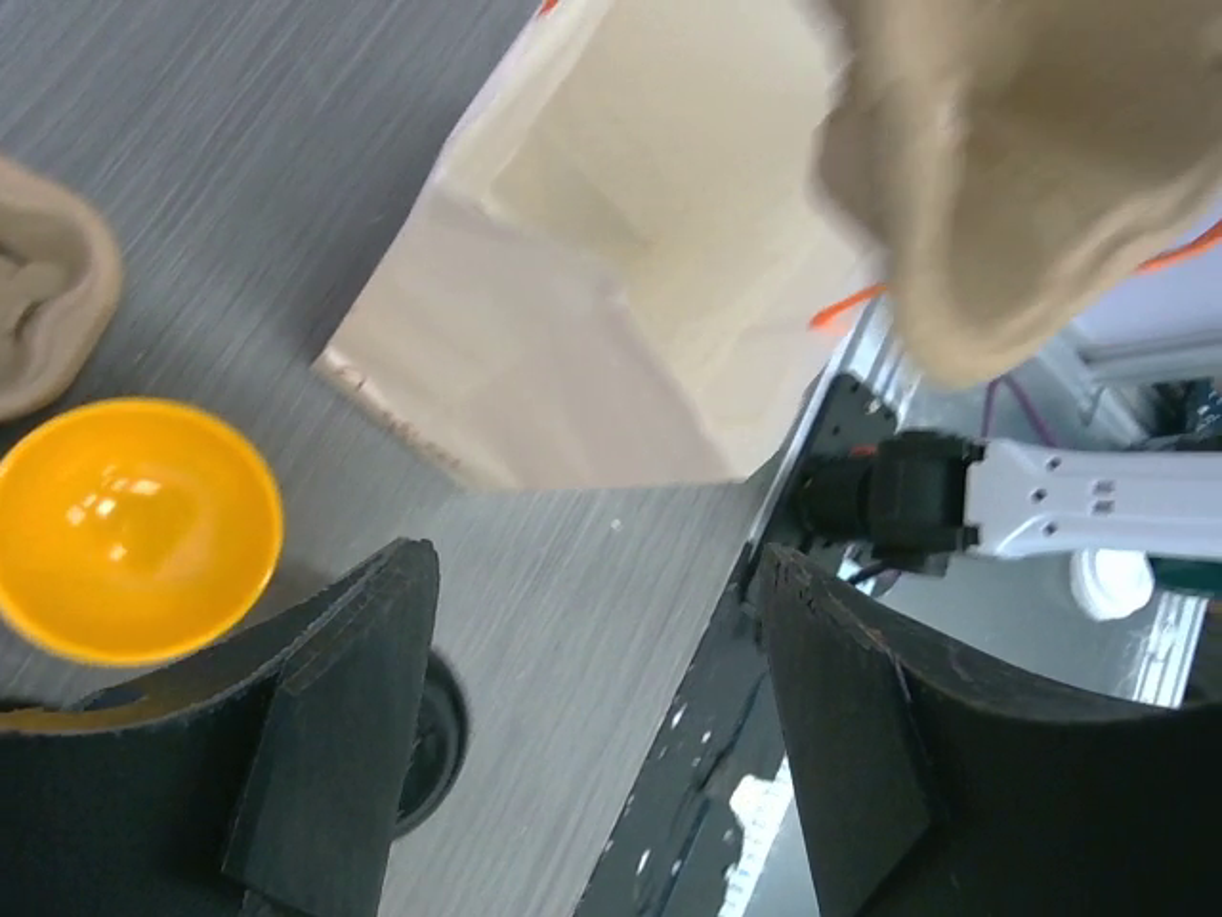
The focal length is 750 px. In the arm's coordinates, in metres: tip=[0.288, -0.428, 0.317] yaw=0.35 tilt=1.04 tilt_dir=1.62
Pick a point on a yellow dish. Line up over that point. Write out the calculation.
Yellow dish: pixel (142, 514)
Going straight down, the gripper lands at: (357, 539)
Error right in the image ≈ -0.100 m
Error up in the image ≈ 0.012 m
Image right, in the arm's axes = (cos(yaw), sin(yaw)) = (cos(0.35), sin(0.35)) = (0.939, 0.343)
Image up, in the arm's axes = (-sin(yaw), cos(yaw)) = (-0.343, 0.939)
Move = error right * image right + error up * image up = -0.100 * (0.939, 0.343) + 0.012 * (-0.343, 0.939) = (-0.098, -0.023) m
Target = tip + move = (0.288, -0.428) + (-0.098, -0.023) = (0.190, -0.451) m
Distance to move = sqrt((-0.098)^2 + (-0.023)^2) = 0.101 m
Already lined up (within 0.02 m)? 0.101 >= 0.02, so no
